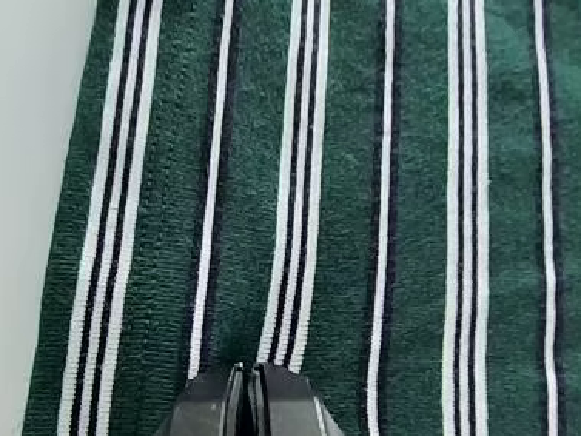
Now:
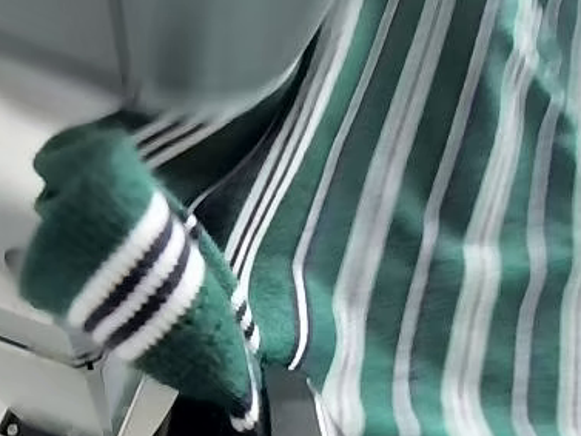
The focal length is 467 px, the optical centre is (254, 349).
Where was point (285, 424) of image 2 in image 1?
on the gripper
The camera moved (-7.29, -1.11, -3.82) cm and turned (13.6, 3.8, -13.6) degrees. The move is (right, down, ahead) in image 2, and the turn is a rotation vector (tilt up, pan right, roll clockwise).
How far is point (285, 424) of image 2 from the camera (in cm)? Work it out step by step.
Same point in image 1: it moves with the camera, so can't triangulate
Estimated depth ≈ 6.9 cm
